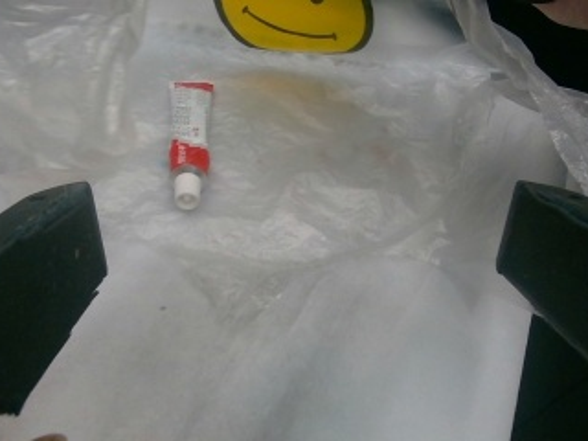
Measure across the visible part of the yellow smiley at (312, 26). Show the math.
Real size ≈ 11.2 cm
Edges: (226, 26), (372, 26)
Size in pixels = 372 - 226 = 146 px
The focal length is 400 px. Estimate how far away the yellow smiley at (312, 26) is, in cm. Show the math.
Depth = focal length * real size / size in pixels = 400 * 11.2 / 146 = 30.7 cm
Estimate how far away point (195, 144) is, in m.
0.246
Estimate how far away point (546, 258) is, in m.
0.075
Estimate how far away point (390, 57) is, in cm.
39.0
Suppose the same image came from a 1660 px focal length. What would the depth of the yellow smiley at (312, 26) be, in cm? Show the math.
Depth = focal length * real size / size in pixels = 1660 * 11.2 / 146 = 127.3 cm
